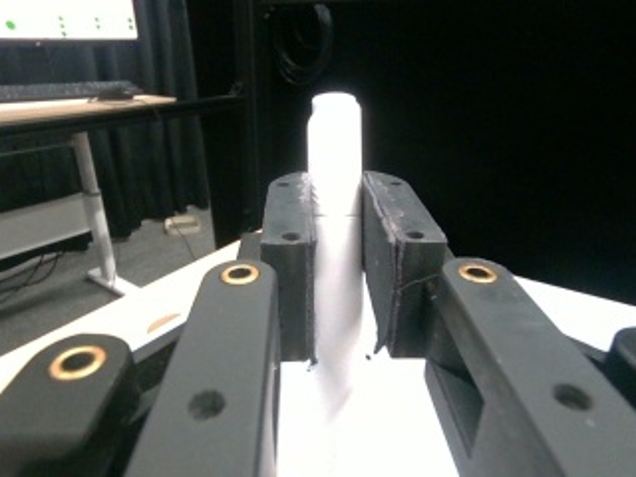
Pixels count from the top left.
Please determine whether the white stick at [334, 187] is closer to the camera than point [315, 34]. Write 1 for yes and 0 for no.
1
Find how much deeper point [124, 169] is than point [412, 104] in this image. (Unit: m)
0.957
please estimate depth for point [627, 142]
(Unit: m)
0.748
What's the range from the camera to point [167, 74], in m?
2.034
What distance separates point [432, 245] from the camera, in m?
0.082
